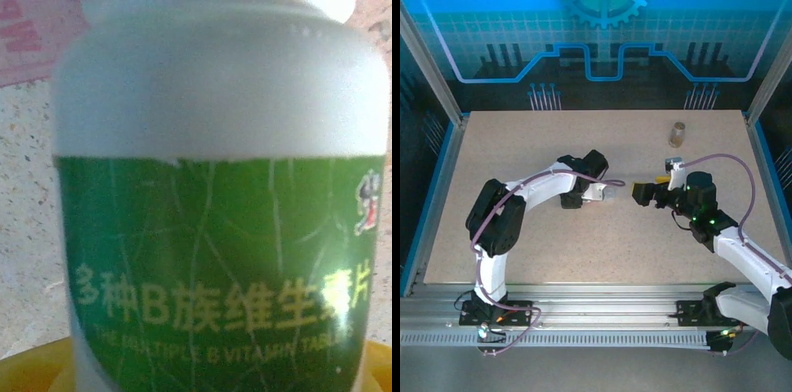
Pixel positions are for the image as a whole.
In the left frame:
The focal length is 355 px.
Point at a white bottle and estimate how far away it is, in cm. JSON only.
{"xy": [223, 228], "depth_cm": 4.6}
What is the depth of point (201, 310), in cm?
4.7
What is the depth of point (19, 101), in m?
0.138
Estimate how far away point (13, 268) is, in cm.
23.1
